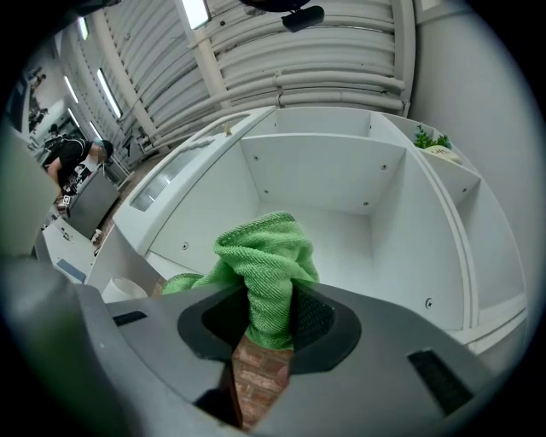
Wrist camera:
camera distance pixel (x=237, y=188) minus pixel (x=182, y=231): 0.12 m
pixel (x=386, y=203) depth from viewpoint: 0.28 m
lens-to-pixel (x=258, y=115) distance: 0.34 m
